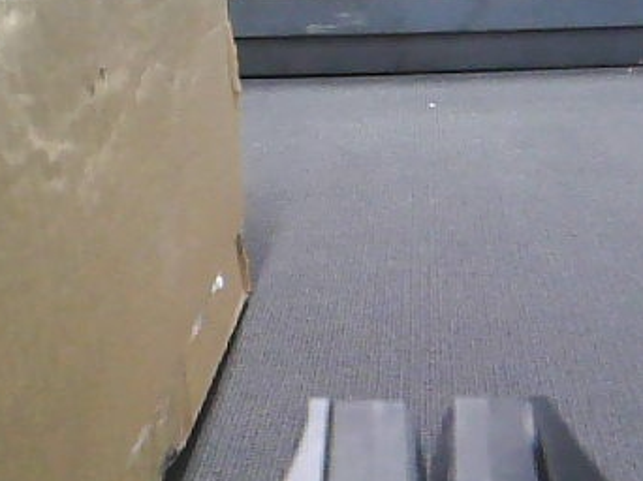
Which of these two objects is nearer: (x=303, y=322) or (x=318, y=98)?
(x=303, y=322)

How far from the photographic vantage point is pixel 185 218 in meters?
0.356

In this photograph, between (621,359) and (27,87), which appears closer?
(27,87)

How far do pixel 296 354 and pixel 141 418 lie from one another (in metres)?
0.127

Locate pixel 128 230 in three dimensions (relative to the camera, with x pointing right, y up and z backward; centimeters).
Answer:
(-5.8, 0.3, -29.4)

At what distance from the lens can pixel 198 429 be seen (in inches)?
15.09

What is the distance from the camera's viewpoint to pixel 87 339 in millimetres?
265

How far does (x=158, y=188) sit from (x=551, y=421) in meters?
0.237

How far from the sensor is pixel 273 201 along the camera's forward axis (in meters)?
0.611

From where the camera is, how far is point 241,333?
1.492 ft

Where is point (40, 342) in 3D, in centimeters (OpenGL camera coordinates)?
(-6.7, -2.5, -23.5)

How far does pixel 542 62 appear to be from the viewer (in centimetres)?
86.5

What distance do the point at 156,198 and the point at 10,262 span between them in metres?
0.105

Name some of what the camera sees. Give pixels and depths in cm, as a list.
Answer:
- brown carton (34,303): 23.2 cm
- dark lip (615,19): 83.6 cm

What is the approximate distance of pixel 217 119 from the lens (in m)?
0.402

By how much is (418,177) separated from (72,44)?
15.79 inches

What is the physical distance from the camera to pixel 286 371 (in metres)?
0.418

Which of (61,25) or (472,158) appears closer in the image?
(61,25)
